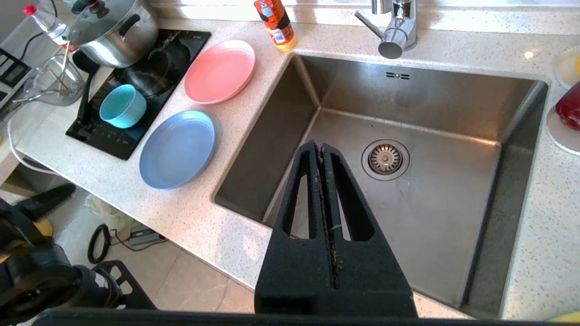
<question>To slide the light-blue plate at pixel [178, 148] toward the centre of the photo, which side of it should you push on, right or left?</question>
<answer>left</answer>
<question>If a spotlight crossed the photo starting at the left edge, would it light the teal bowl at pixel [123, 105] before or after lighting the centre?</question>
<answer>before</answer>
